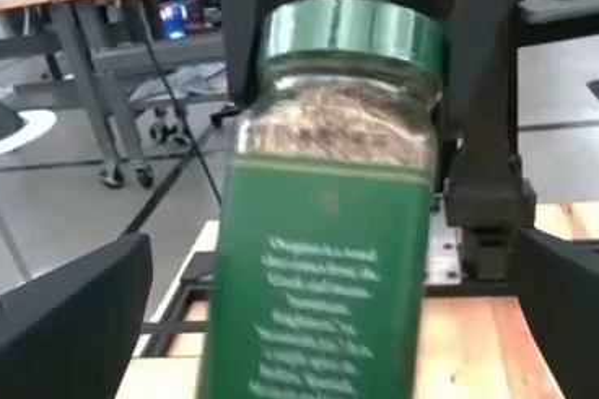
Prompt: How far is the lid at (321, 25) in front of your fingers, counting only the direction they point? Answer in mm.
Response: Looks like 16 mm.

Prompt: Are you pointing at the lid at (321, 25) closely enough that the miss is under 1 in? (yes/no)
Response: No.

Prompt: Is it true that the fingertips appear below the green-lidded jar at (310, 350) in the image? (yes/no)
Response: No.

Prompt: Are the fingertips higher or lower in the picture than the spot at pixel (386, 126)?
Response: The fingertips are lower in the picture.

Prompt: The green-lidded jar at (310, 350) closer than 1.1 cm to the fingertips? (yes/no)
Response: No.

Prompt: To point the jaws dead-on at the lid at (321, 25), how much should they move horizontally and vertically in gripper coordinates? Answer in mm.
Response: The gripper should go 4 mm to the left and 45 mm up.

